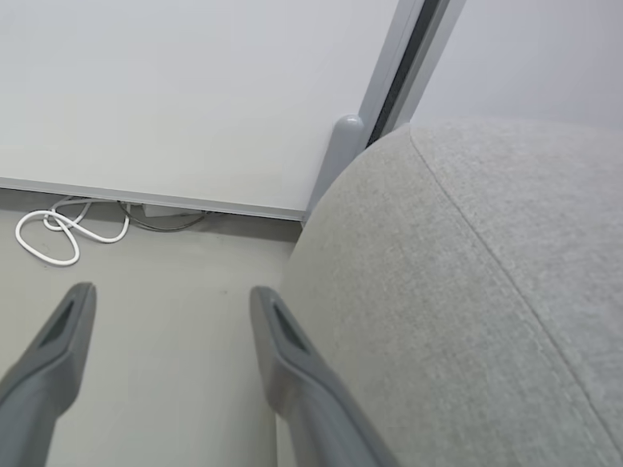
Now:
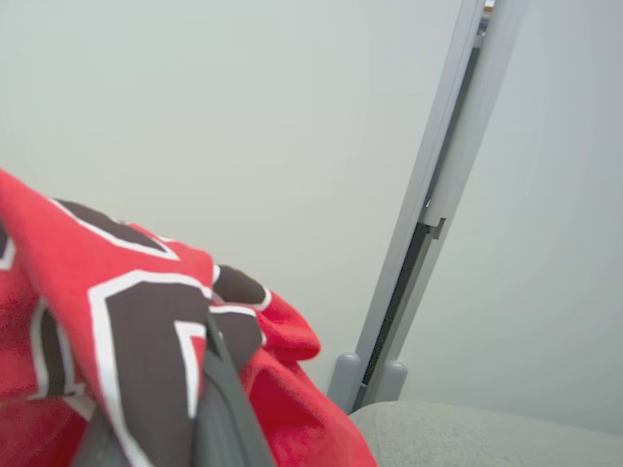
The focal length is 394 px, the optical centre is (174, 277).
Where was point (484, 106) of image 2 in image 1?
out of view
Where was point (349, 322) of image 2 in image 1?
[355, 67]
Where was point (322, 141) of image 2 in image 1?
out of view
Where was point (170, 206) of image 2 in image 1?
out of view
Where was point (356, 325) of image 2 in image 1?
[364, 71]
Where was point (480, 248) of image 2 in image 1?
out of view
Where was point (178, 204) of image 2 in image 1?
out of view
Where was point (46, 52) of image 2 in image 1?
out of view
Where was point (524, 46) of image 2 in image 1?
out of view
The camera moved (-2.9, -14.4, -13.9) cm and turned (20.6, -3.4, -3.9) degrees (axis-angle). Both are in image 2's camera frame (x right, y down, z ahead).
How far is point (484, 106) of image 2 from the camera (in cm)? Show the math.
In image 1: out of view, so can't triangulate
Estimated depth ≈ 52.4 cm
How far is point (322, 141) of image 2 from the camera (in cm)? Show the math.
In image 1: out of view, so can't triangulate
Estimated depth ≈ 58.2 cm
